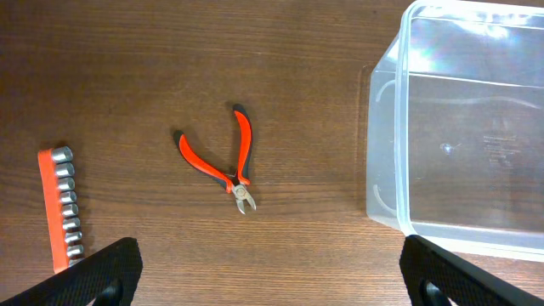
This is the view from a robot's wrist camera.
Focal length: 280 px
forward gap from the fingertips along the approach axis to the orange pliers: 6.3 inches
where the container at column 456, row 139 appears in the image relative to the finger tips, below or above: above
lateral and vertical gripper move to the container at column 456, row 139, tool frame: 7.7 inches to the right; 1.7 inches down
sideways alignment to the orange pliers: 1.5 inches to the left
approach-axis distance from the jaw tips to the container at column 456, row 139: 7.9 inches
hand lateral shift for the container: 7.7 inches to the right
